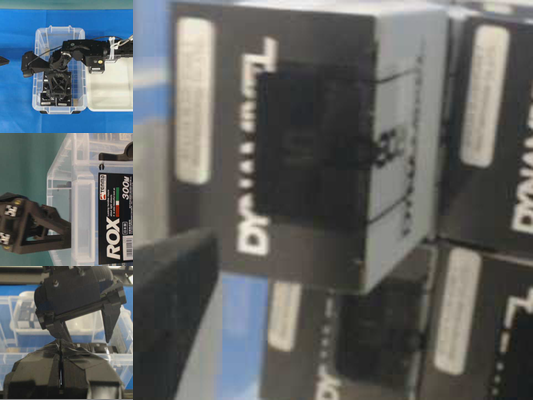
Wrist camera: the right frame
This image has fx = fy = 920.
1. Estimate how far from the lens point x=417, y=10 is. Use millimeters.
201 mm
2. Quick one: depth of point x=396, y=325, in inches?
10 in
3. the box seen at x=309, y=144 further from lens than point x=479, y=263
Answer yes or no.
No
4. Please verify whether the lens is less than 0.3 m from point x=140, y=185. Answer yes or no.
Yes
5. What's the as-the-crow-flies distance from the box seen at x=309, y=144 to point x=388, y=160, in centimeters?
2 cm
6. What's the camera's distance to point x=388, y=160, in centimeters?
20 cm
